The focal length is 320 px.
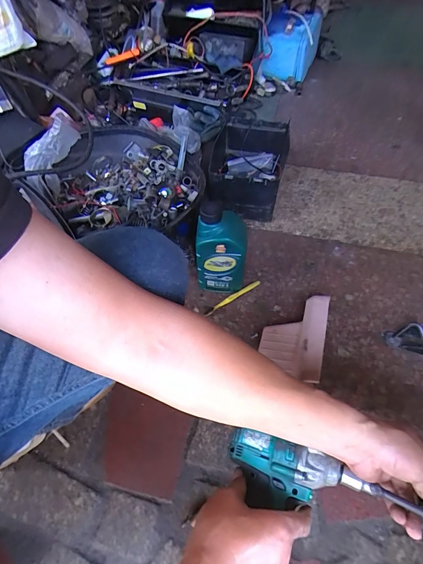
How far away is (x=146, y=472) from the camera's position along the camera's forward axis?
0.551 metres

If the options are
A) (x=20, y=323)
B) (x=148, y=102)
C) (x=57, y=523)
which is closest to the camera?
(x=20, y=323)

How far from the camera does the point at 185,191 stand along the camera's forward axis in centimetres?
74.5

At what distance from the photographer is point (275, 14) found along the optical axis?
0.920 metres

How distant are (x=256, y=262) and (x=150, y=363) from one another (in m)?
0.506

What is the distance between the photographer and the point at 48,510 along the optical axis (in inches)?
19.82

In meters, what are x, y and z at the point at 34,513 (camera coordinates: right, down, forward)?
(-0.275, 0.359, 0.501)

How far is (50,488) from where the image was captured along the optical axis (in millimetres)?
518

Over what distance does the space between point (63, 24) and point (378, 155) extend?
1032 mm

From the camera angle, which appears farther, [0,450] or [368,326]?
[368,326]

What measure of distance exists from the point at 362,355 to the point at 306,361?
148 millimetres

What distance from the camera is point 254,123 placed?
0.805 m

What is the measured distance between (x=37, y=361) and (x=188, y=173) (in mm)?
583

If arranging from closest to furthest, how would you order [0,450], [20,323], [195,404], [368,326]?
[20,323]
[195,404]
[0,450]
[368,326]

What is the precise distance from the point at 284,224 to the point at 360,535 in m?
0.618

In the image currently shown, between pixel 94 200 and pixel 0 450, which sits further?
pixel 94 200

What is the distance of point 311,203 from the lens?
0.850m

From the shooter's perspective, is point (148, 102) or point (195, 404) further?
point (148, 102)

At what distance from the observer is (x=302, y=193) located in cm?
87.3

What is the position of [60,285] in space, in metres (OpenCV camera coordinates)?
(-0.101, 0.002, 0.218)

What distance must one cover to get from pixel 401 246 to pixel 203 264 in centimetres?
48.8

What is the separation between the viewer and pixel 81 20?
43.90 inches

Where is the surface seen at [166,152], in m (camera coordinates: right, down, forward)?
(-0.112, -0.320, 0.796)
